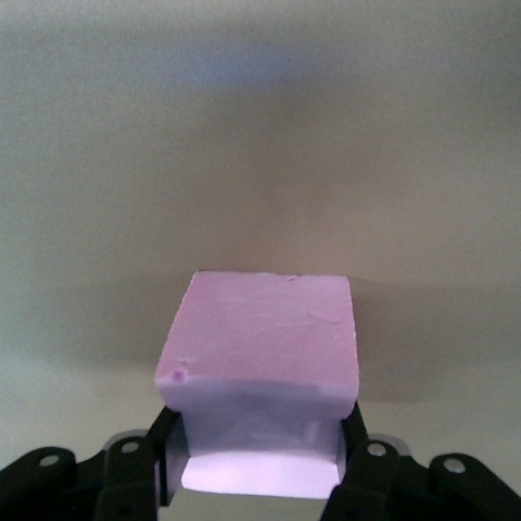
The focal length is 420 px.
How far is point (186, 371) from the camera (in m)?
0.126
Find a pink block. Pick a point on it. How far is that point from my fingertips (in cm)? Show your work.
Where the fingertips would meet: at (264, 424), depth ≈ 16.4 cm
Pink block: at (257, 368), depth ≈ 12.8 cm
Ahead = object depth - fingertip depth = 12.8 - 16.4 = -3.6 cm
Right of the fingertips ≈ 0.0 cm
Down from the fingertips ≈ -3.1 cm
Total distance = √(ahead² + right² + down²) = √((-3.6)² + 0.0² + (-3.1)²) = 4.8 cm
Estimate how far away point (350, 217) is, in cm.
15.3
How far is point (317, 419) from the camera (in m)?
0.130
